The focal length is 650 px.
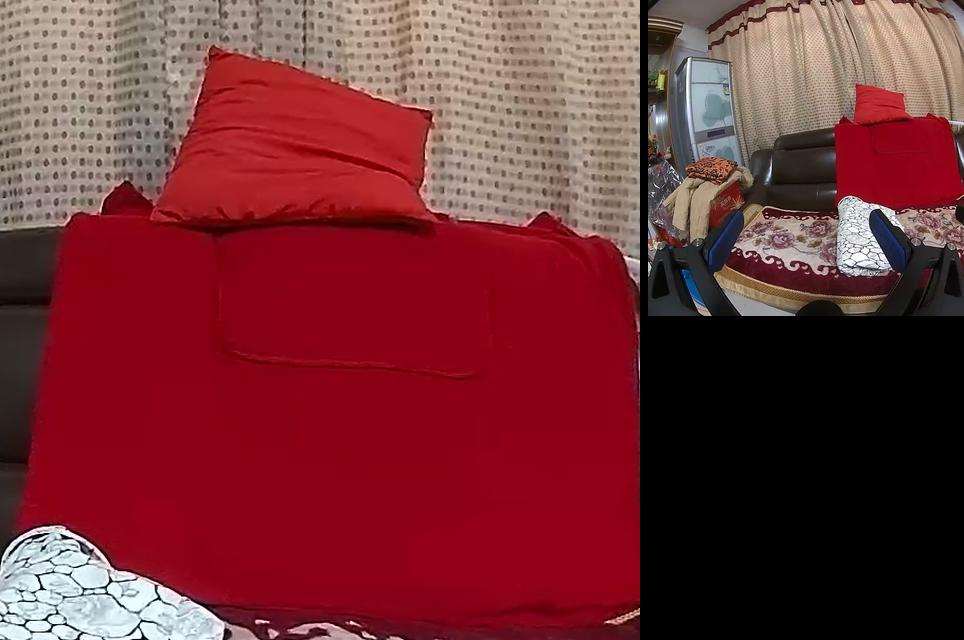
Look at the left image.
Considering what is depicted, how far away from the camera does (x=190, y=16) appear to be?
3.369 ft

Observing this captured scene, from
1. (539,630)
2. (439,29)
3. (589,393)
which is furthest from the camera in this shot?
(439,29)

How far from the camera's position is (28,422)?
783mm

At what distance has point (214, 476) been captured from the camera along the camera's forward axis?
778 millimetres

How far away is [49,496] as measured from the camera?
72.2 centimetres

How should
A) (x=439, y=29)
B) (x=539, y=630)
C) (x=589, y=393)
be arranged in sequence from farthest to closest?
(x=439, y=29) > (x=589, y=393) > (x=539, y=630)

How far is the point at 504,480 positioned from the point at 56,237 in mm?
709

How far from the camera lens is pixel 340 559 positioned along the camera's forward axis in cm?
74.4

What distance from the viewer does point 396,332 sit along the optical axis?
869mm

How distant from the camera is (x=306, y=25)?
43.25 inches

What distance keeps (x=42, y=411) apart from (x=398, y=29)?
91.1 cm

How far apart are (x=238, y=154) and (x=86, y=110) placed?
29.4 centimetres

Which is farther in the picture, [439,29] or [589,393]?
[439,29]

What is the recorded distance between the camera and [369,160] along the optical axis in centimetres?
102.4

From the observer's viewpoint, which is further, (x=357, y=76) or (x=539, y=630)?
(x=357, y=76)

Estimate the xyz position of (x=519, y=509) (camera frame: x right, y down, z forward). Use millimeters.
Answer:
(265, 226, 792)

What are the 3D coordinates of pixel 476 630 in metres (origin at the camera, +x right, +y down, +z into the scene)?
(0.200, 0.344, 0.688)

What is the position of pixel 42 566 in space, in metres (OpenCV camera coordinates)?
(-0.255, 0.228, 0.536)

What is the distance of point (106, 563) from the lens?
55.6 cm

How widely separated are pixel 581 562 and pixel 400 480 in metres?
0.272

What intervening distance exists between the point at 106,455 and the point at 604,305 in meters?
0.739

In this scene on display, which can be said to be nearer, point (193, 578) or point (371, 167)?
point (193, 578)

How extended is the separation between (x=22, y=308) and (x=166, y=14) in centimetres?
56.2
